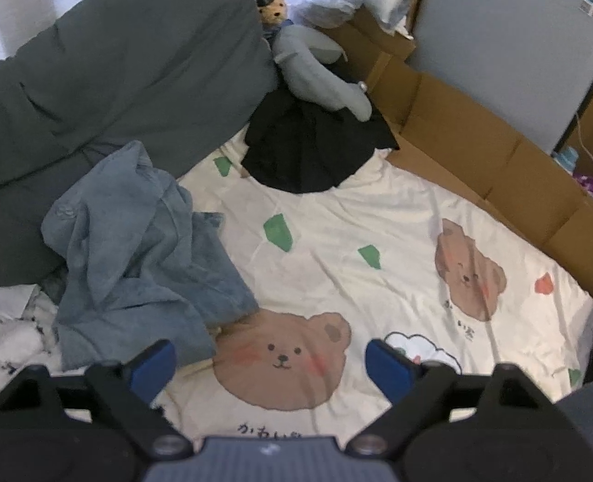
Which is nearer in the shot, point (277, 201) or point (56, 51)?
point (56, 51)

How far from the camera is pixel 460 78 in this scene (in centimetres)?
69.6

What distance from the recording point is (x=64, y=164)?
17.68 inches

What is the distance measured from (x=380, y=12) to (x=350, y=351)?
689 mm

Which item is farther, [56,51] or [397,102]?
[397,102]

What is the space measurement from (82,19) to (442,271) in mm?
783

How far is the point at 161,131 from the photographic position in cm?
55.6

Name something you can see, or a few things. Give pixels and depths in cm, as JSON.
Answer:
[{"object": "crumpled blue denim garment", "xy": [144, 256], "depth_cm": 48.7}, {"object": "dark grey duvet", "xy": [88, 73], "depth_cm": 40.1}, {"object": "black garment", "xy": [310, 146], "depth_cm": 65.9}, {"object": "grey neck pillow", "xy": [314, 73], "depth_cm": 63.1}, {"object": "cream bear-print bedsheet", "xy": [341, 224], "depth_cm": 65.8}]

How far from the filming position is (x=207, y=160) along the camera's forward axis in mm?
691

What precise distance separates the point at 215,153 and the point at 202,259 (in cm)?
26.6

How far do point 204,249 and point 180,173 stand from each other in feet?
0.62

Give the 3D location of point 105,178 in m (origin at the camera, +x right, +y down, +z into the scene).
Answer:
(-0.267, -0.091, 0.423)

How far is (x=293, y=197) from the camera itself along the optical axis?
0.67 metres

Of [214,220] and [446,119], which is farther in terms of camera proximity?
[446,119]

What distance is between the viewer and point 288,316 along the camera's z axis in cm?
53.9

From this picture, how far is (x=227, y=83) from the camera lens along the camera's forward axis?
1.976 feet

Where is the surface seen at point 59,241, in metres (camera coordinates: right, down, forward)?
(-0.358, -0.004, 0.428)

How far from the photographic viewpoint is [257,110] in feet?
2.23
